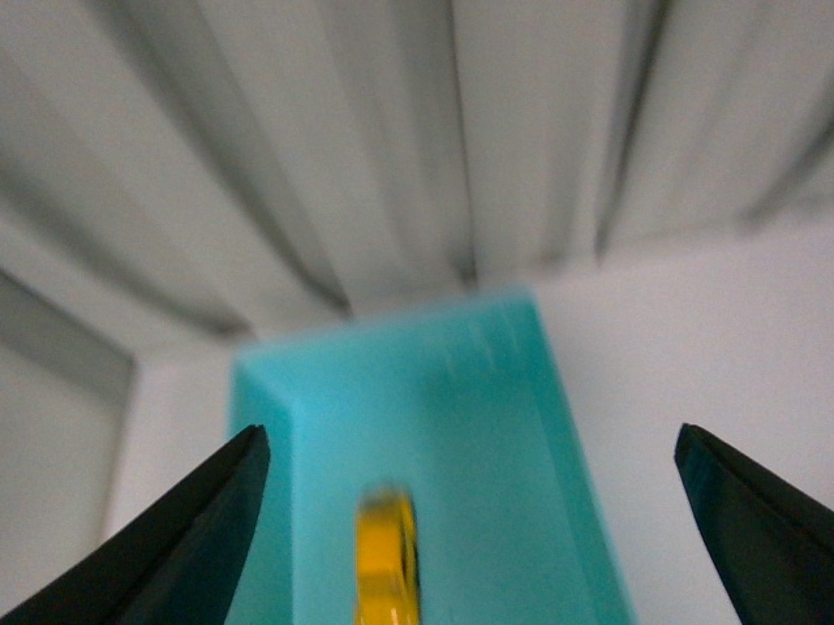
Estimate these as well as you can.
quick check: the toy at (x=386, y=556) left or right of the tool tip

Left

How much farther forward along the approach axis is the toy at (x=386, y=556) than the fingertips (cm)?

15.3 centimeters

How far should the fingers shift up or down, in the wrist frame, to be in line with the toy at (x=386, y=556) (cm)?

25.5 centimeters down

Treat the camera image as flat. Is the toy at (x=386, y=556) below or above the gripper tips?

Below

